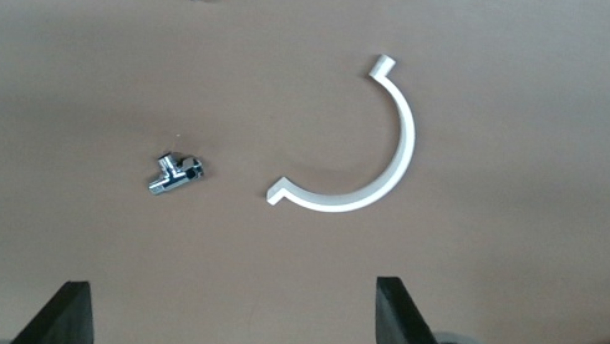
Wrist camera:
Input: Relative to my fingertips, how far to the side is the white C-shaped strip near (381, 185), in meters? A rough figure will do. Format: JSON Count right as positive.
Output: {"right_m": 0.13}
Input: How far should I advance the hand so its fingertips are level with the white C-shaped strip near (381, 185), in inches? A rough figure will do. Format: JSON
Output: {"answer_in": 14}
